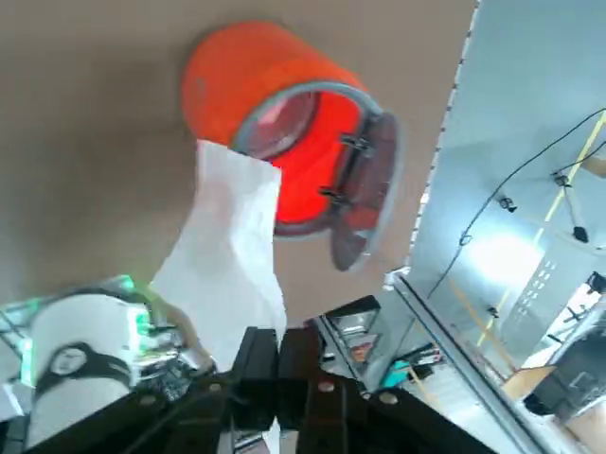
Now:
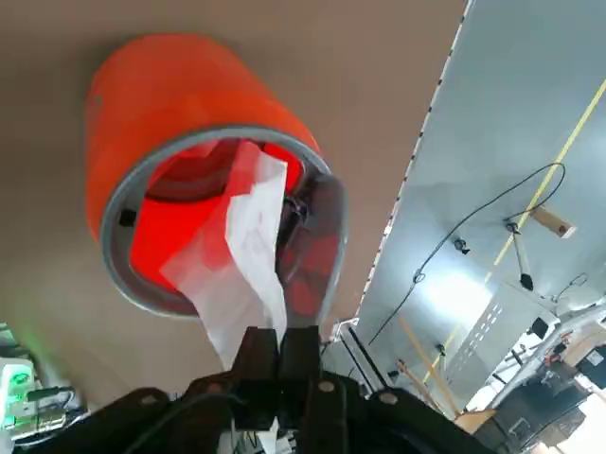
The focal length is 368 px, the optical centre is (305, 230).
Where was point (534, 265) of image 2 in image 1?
[588, 217]
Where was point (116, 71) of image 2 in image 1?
[210, 57]
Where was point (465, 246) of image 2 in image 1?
[511, 204]
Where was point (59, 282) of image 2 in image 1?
[163, 238]
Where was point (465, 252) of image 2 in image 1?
[512, 210]
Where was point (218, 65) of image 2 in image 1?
[286, 42]
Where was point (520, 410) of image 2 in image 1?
[580, 365]
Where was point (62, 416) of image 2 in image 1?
[173, 349]
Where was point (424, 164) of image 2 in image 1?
[462, 123]
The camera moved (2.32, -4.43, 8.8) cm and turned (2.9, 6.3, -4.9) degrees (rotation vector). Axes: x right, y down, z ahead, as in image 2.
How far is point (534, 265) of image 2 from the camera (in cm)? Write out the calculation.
In image 1: (588, 217)
Lens distortion: small
Corrected for the turn = (588, 217) rotated by (-2.9, -6.3, 4.9) degrees = (528, 257)
Parallax in y = 257 − 265 = -8 px, too small to triangulate
Estimated depth ≈ 292.2 cm
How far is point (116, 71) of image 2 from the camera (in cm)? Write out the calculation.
In image 1: (210, 57)
Lens distortion: small
Corrected for the turn = (210, 57) rotated by (-2.9, -6.3, 4.9) degrees = (183, 65)
Parallax in x = 183 − 116 = 67 px
Pixels from centre = 183 − 305 = -122 px
Depth = (focal length × move right − pixels from centre × move ahead) ÷ parallax = (368 × 2.32 − (-122) × 8.8) ÷ 67 = (853.76 − (-1073.6)) ÷ 67 = 1927.36 ÷ 67 = 28.8 cm
